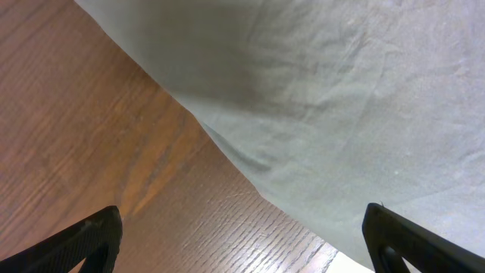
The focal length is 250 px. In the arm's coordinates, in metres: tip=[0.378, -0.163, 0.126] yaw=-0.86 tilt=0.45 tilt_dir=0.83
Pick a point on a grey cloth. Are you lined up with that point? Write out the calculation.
Grey cloth: pixel (329, 87)
Where the gripper would land: (248, 181)
Gap right in the image ≈ 0.061 m
Gap up in the image ≈ 0.073 m
Image right, in the arm's axes = (cos(yaw), sin(yaw)) = (cos(-0.86), sin(-0.86)) = (0.652, -0.758)
Image up, in the arm's axes = (-sin(yaw), cos(yaw)) = (0.758, 0.652)
Move = gap right · image right + gap up · image up = 0.061 · (0.652, -0.758) + 0.073 · (0.758, 0.652) = (0.095, 0.001) m
New position = tip + move = (0.378, -0.163) + (0.095, 0.001) = (0.473, -0.162) m
Length of the move = √(0.095² + 0.001²) = 0.095 m
Lined up (within 0.02 m)? 0.095 ≥ 0.02, so no
